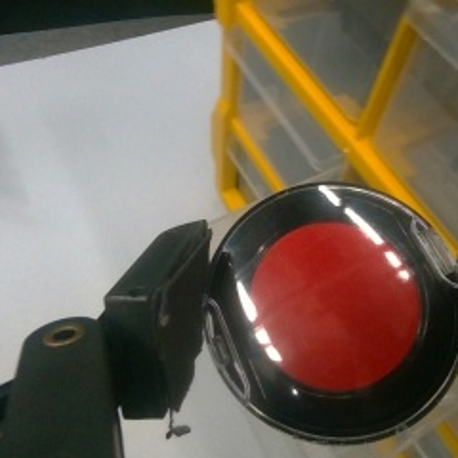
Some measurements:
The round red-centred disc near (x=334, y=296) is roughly 33mm across.
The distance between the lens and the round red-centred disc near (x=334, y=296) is 84mm.
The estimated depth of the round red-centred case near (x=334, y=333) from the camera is 83mm.
